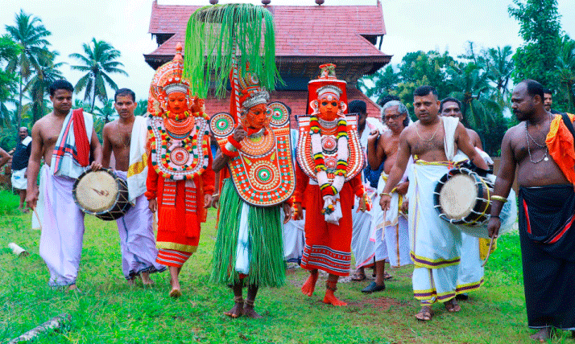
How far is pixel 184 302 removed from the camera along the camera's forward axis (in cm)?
515

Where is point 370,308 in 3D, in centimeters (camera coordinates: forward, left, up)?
(535, -84, -138)

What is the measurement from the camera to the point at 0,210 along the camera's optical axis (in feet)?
50.2

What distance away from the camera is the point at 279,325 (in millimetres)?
4627

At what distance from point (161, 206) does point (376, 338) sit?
266 cm

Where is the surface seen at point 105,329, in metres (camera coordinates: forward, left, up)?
(4.06, 1.38, -1.20)

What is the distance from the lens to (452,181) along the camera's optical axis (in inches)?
189

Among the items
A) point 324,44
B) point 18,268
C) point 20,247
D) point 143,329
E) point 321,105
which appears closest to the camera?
point 143,329

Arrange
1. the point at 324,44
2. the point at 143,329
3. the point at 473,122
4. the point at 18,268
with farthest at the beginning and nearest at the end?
the point at 473,122 → the point at 324,44 → the point at 18,268 → the point at 143,329

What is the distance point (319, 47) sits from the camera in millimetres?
16712

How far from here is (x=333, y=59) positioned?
52.8 feet

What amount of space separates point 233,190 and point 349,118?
157cm

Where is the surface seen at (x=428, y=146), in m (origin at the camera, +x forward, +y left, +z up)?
(5.26, -1.39, 0.25)

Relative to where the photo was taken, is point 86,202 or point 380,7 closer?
point 86,202

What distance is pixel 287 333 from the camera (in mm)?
4368

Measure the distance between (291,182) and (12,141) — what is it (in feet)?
164

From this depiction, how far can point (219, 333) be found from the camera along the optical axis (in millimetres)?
4248

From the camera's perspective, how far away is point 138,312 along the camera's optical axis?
4629mm

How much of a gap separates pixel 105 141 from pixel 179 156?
1.25 metres

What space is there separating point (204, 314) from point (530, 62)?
32.5m

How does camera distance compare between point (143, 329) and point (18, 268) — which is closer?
point (143, 329)

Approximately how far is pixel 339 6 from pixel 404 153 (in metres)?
15.3

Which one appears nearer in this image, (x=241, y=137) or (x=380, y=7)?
(x=241, y=137)
